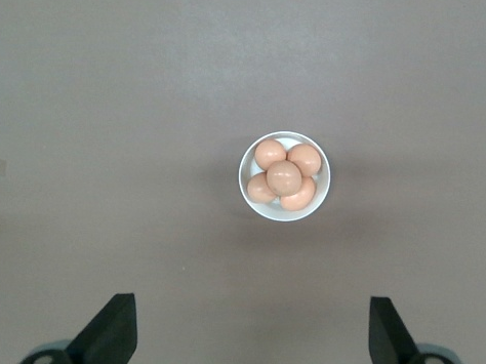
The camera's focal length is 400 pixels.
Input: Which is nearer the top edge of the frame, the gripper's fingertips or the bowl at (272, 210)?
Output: The bowl at (272, 210).
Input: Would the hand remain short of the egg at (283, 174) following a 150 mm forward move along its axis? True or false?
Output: True.
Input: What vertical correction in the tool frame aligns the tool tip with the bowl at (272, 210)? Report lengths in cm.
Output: 5.0 cm down.
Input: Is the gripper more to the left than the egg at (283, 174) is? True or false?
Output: True.
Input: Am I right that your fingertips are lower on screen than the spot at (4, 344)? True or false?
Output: False.
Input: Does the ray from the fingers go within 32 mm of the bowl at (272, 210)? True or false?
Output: False.
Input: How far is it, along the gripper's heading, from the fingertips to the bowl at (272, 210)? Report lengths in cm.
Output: ~36.6 cm.
